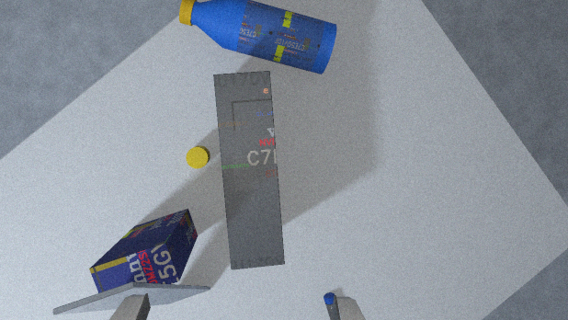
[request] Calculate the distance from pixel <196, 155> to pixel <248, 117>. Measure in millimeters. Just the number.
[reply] 117
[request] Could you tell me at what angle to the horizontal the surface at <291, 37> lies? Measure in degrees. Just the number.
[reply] 9
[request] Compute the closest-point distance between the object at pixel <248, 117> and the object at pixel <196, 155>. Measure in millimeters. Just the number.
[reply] 21
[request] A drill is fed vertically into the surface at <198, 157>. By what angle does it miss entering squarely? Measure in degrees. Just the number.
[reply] 0
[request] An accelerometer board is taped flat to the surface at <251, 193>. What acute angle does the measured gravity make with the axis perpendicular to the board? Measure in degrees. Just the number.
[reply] 0
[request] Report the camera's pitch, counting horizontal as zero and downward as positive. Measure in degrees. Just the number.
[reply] 81
